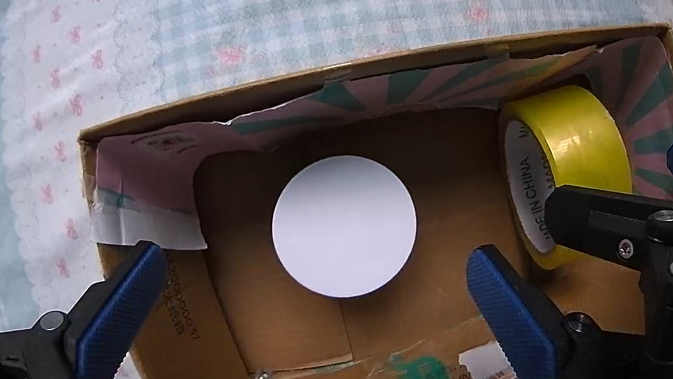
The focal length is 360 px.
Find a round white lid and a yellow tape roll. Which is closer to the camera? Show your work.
Round white lid: pixel (345, 222), depth ≈ 16.3 cm
Yellow tape roll: pixel (557, 136), depth ≈ 13.8 cm
Compare the depths: 13.8 < 16.3
Closer to the camera: yellow tape roll
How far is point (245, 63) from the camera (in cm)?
22.4
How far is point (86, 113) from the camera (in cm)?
22.5
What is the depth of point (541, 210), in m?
0.191
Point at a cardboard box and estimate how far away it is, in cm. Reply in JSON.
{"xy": [264, 374], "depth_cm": 20.3}
